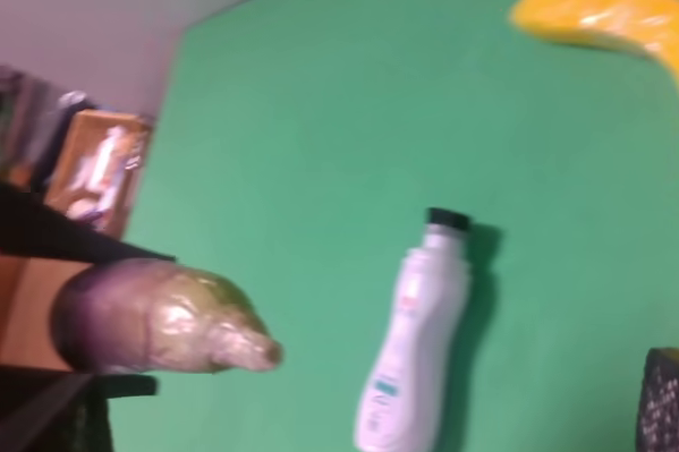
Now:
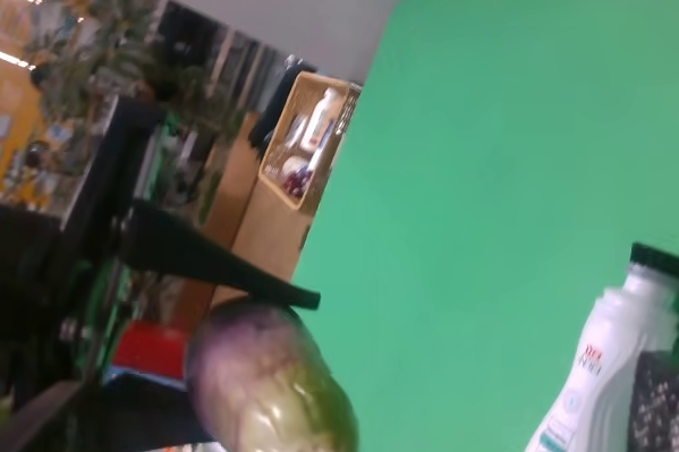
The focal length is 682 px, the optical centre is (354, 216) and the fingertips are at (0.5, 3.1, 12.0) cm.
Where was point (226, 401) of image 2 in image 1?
[130, 310]
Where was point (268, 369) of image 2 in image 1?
[166, 276]
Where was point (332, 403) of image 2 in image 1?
[230, 287]
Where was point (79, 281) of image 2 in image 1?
out of view
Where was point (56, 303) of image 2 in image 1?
out of view
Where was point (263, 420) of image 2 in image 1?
[173, 307]
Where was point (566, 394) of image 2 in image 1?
[392, 341]
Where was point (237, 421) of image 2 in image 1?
[146, 319]
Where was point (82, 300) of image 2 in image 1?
out of view
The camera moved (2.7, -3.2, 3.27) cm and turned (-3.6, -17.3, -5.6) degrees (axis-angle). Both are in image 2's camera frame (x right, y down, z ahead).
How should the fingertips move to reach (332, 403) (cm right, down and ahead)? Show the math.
Match in image 1: (230, 287)
Lens distortion: small
Without the rotation = (230, 287) rotated by (3.6, 17.3, 5.6) degrees = (433, 241)
Shift in y = 241 − 403 = -162 px
Pixels from centre = 241 − 216 = 25 px
Depth = (focal length × move down − pixels from centre × move ahead) / shift = (682 × (-3.2) − 25 × 3.27) / (-162) = (-2182.4 − 81.75) / (-162) = -2264.15 / (-162) = 14.0 cm
Right of the camera = (x − centre x) × depth / focal length = (332 − 354) × 14.0 / 682 = -0.5 cm
Down from the camera = (y − centre y) × depth / focal length = (403 − 216) × 14.0 / 682 = 3.8 cm
From the fingertips = (right, down, depth) − fingertips = (-0.5, 3.8, 14.0) − (0.5, 3.1, 12.0) = (-1.0, 0.7, 2.0) cm
Between the fingers? no
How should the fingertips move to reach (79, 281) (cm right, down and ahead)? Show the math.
Match in image 1: out of view, so can't triangulate
Estimated depth ≈ 23.5 cm
Right of the camera = (x − centre x) × depth / focal length = (79 − 354) × 23.5 / 682 = -9.5 cm
Down from the camera = (y − centre y) × depth / focal length = (281 − 216) × 23.5 / 682 = 2.2 cm
From the fingertips = (right, down, depth) − fingertips = (-9.5, 2.2, 23.5) − (0.5, 3.1, 12.0) = (-10.0, -0.9, 11.5) cm
Between the fingers? no
